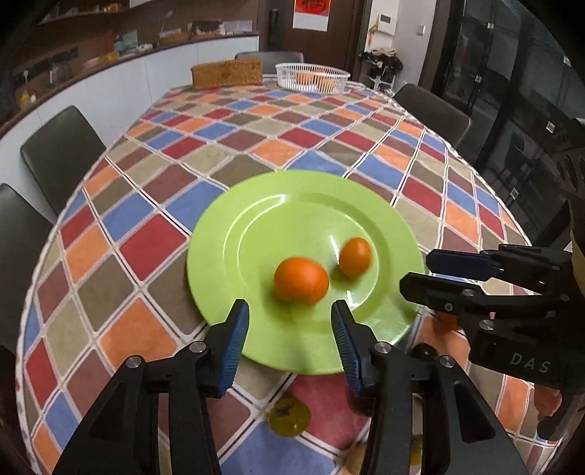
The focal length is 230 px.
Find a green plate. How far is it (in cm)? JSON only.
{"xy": [255, 227], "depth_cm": 22.3}
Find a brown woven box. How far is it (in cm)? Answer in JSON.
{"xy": [227, 74], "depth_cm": 58.6}
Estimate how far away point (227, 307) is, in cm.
16.2
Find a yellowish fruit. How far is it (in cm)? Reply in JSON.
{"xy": [288, 417], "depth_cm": 11.1}
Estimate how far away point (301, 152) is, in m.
0.332
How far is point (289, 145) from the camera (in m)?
0.345
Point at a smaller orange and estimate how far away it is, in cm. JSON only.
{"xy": [354, 256], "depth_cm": 18.0}
